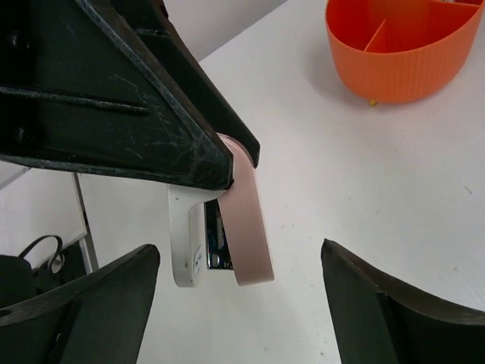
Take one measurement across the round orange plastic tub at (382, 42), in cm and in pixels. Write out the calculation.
Physical size: about 13.0 cm
Edge pixels: (332, 51), (469, 51)
Apparent size = 469 - 332 = 137 px
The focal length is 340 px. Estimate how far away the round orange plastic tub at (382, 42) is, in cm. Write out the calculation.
Depth = focal length * physical size / apparent size = 340 * 13.0 / 137 = 32.3 cm
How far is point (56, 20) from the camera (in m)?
0.105
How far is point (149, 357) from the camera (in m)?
0.381
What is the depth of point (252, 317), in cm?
35.7
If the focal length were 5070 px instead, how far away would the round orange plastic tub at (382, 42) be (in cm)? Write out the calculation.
Depth = focal length * physical size / apparent size = 5070 * 13.0 / 137 = 481.1 cm
